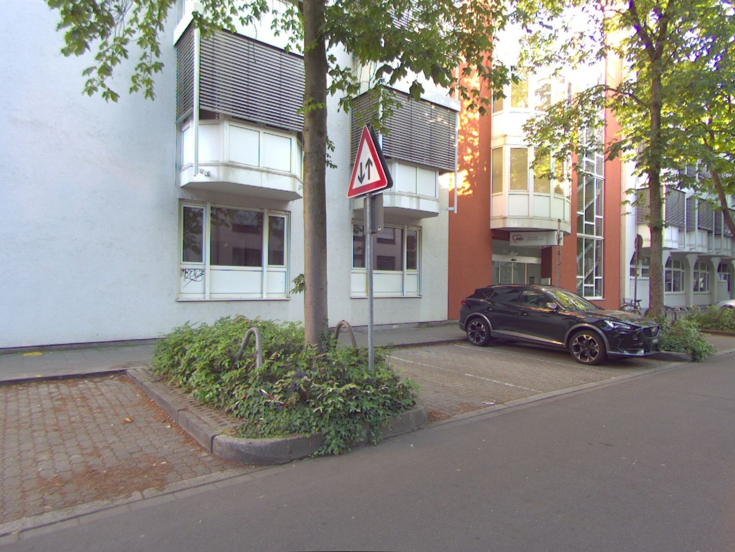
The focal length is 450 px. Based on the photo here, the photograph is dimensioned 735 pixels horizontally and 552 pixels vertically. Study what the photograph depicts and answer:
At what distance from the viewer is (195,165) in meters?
8.69

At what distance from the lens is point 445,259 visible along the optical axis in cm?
1553

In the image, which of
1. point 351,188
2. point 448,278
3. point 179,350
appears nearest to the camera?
point 351,188

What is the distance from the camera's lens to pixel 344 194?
5.43 meters

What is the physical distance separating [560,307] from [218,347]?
7.41 m

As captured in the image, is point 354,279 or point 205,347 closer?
point 205,347

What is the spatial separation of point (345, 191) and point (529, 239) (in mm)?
13681

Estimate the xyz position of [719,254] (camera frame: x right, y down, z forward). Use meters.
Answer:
(25.36, -1.48, 33.82)

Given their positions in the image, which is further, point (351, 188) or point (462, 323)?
point (462, 323)

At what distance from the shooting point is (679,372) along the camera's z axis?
8322 millimetres

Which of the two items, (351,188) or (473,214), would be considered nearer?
(351,188)

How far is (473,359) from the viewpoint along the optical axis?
900 cm

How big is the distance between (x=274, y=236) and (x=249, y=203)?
3.17 m

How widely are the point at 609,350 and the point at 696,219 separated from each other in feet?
76.0

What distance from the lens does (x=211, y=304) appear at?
1008 cm

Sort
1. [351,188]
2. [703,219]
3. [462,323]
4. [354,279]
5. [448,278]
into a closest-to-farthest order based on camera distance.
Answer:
[351,188] < [462,323] < [354,279] < [448,278] < [703,219]

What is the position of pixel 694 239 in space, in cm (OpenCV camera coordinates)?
(1886, -203, 2701)

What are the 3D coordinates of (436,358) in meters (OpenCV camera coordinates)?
(1.36, 1.56, 9.06)

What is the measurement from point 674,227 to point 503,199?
1667 centimetres

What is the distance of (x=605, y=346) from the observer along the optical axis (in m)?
9.04

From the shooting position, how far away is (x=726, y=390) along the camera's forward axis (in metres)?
6.84

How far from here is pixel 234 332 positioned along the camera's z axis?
18.5 feet

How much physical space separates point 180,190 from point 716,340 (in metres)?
14.6
